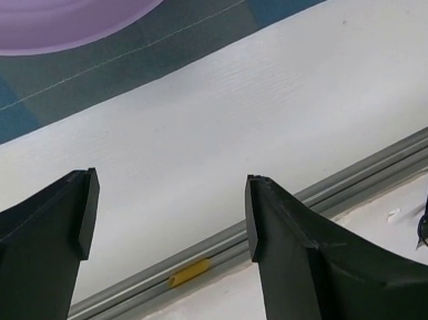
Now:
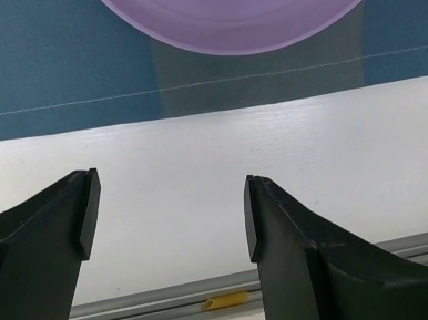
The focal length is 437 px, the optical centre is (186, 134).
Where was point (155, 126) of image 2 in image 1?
[35, 137]
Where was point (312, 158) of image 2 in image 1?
[226, 119]
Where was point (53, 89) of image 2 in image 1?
out of view
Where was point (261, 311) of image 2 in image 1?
[223, 275]
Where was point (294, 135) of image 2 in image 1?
[197, 102]
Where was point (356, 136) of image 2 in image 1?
[268, 83]
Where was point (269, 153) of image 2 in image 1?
[177, 127]
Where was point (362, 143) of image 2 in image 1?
[276, 88]
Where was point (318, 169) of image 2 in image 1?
[237, 128]
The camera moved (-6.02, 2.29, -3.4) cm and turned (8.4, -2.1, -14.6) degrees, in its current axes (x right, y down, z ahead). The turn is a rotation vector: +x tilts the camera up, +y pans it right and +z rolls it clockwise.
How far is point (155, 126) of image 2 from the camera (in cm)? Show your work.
In image 1: (35, 137)
Lens distortion: small
With the camera's turn undone = (35, 137) rotated by (-8.4, 2.1, 14.6) degrees = (48, 164)
Shift in x = 48 - 155 = -107 px
Pixels from centre = 48 - 186 = -138 px
Depth = (focal length * move right - pixels from centre * move ahead) / shift = (437 * (-6.02) - (-138) * (-3.4)) / (-107) = (-2630.74 - 469.2) / (-107) = -3099.94 / (-107) = 29.0 cm
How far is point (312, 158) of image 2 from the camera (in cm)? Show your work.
In image 1: (226, 119)
Lens distortion: small
With the camera's turn undone = (226, 119) rotated by (-8.4, 2.1, 14.6) degrees = (237, 195)
Shift in x = 237 - 312 = -75 px
Pixels from centre = 237 - 186 = 51 px
Depth = (focal length * move right - pixels from centre * move ahead) / shift = (437 * (-6.02) - 51 * (-3.4)) / (-75) = (-2630.74 - (-173.4)) / (-75) = -2457.34 / (-75) = 32.8 cm
